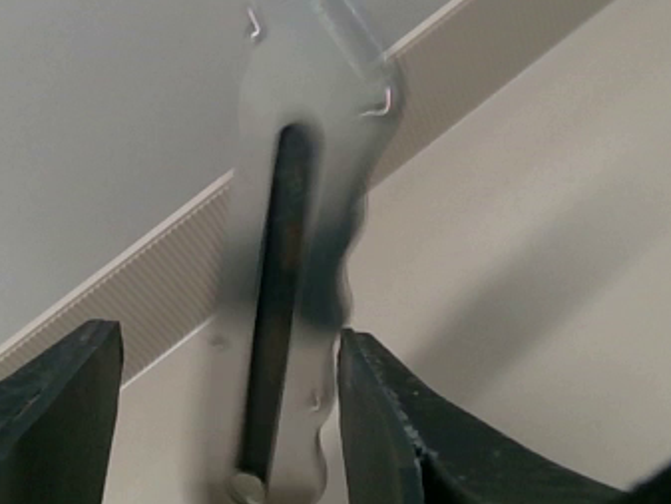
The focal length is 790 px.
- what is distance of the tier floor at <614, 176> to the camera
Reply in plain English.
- Maybe 9.1 inches.
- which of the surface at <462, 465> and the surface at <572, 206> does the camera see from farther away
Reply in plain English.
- the surface at <572, 206>
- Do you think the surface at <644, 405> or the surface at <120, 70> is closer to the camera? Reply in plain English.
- The surface at <644, 405> is the nearer one.
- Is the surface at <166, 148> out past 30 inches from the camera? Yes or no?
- No.
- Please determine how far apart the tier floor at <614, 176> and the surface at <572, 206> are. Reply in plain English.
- Straight line: 0.6 inches.
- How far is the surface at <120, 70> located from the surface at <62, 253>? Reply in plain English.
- They're about 2.9 inches apart.
